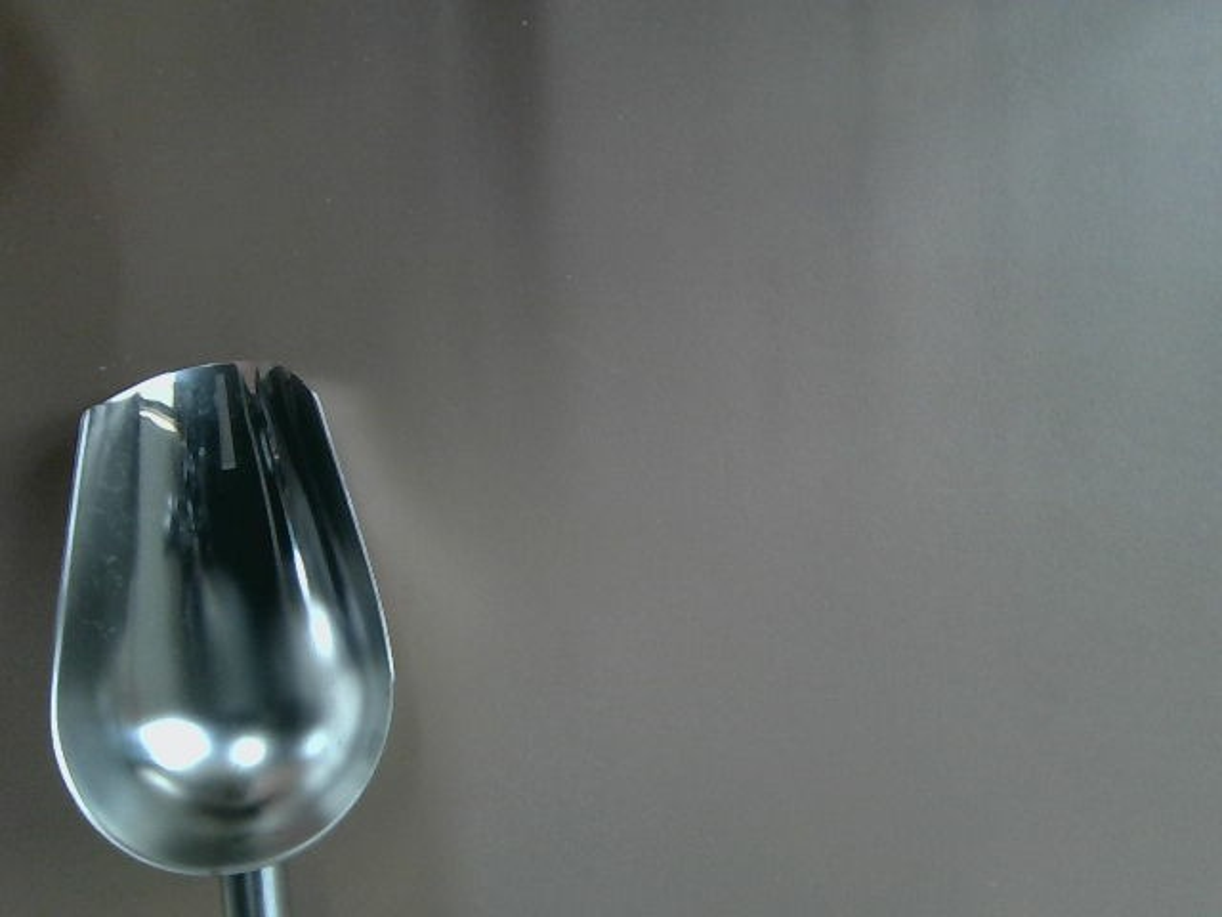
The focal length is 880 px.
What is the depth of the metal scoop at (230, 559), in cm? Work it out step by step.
True size ~ 14.9 cm
Opposite edges: (210, 874), (244, 363)
Size in pixels = sqrt((244 - 210)**2 + (874 - 363)**2) = 512 px
Distance = focal length * true size / size in pixels = 880 * 14.9 / 512 = 25.6 cm
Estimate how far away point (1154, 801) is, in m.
0.314
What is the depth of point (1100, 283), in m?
0.296
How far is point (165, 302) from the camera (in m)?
0.279
